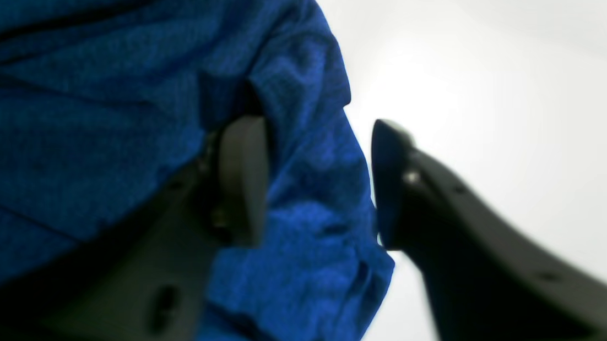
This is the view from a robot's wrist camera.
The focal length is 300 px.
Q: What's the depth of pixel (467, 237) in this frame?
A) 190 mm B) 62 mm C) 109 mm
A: B
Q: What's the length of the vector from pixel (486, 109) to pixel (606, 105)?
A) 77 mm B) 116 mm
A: A
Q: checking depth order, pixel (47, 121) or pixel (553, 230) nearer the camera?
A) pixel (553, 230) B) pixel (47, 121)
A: B
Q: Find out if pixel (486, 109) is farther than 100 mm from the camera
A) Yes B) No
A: A
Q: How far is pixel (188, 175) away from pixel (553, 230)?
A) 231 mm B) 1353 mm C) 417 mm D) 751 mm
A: A
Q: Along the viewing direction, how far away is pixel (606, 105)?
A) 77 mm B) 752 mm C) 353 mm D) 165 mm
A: D
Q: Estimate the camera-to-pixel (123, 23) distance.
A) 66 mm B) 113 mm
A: B
